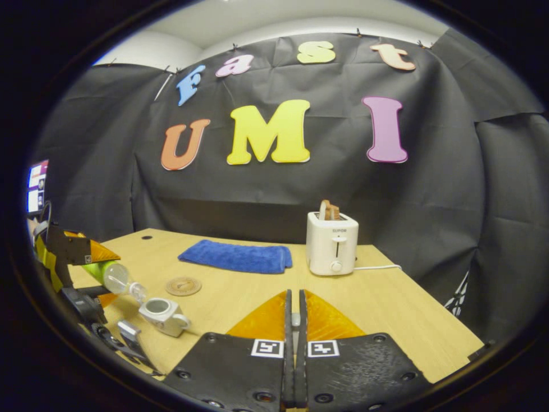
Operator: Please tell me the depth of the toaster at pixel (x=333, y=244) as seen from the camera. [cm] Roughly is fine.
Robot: 43 cm
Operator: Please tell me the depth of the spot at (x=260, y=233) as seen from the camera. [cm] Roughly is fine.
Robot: 77 cm
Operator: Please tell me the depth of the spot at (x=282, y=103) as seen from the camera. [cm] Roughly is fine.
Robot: 67 cm
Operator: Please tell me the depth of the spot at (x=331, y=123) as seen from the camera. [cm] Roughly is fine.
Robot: 61 cm
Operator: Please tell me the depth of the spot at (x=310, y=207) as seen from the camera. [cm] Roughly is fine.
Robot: 68 cm
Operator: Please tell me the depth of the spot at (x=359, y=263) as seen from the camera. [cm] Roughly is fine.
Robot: 50 cm
